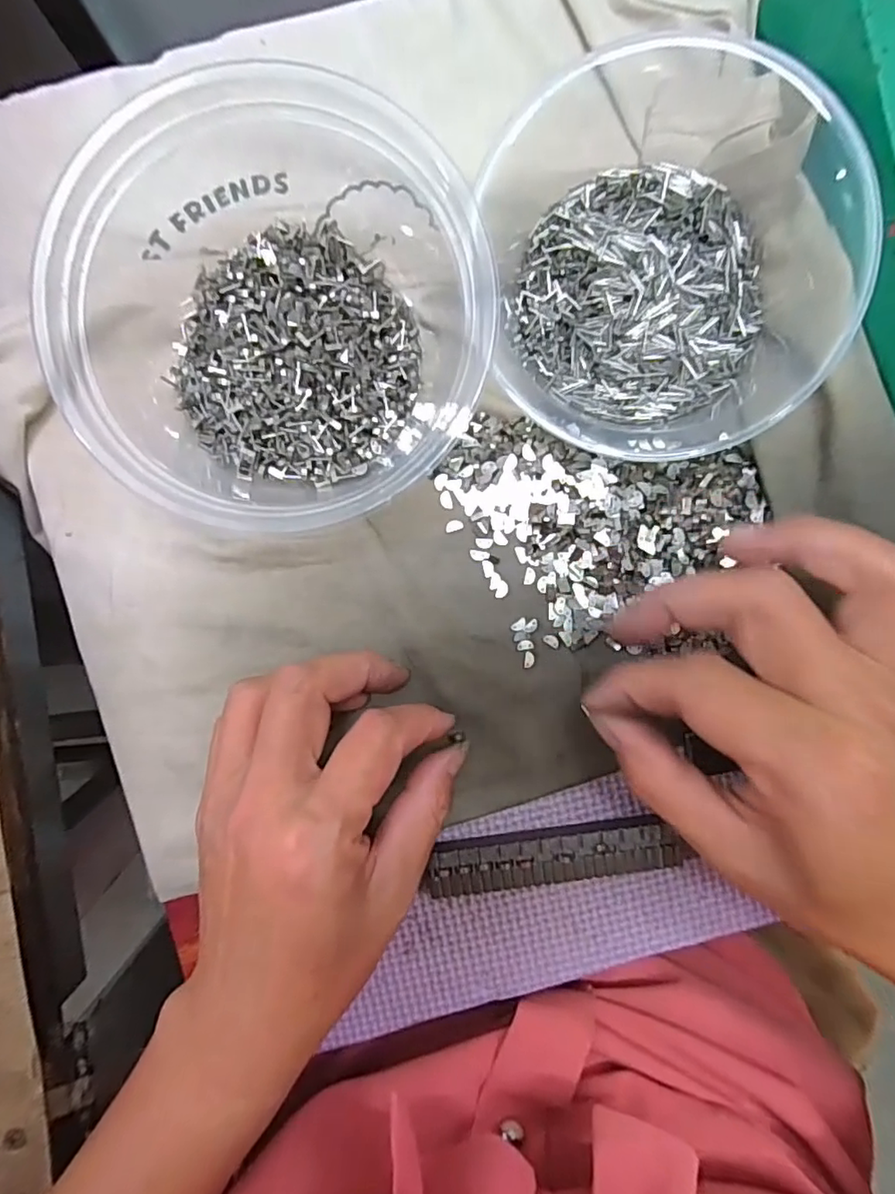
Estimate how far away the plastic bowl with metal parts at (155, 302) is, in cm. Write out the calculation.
Edges: (263, 60), (263, 533)
Real size: about 16.0 cm
Apparent size = 533 - 60 = 473 px
Focal length: about 580 px
Depth = focal length * real size / apparent size = 580 * 16.0 / 473 = 19.6 cm
